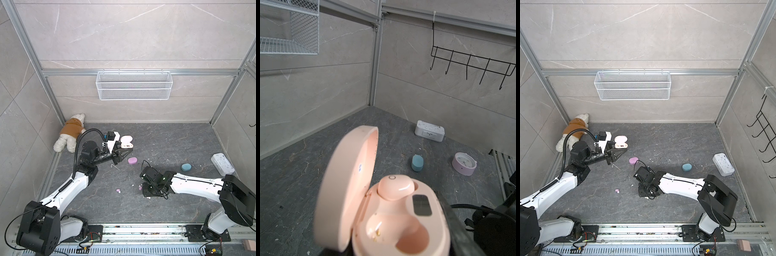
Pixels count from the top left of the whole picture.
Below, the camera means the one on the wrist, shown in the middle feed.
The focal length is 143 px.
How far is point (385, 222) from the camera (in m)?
0.063
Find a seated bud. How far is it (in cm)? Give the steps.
Position in the image: (395, 187)
Endpoints: (376, 190), (414, 184)
Size in the image = √((414 − 376)² + (190 − 184)²) = 38 px
True size ≈ 2.1 cm
Distance = focal length × true size / size in the image = 143 × 2.1 / 38 = 7.9 cm
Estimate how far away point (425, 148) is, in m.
0.625
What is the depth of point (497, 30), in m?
0.557
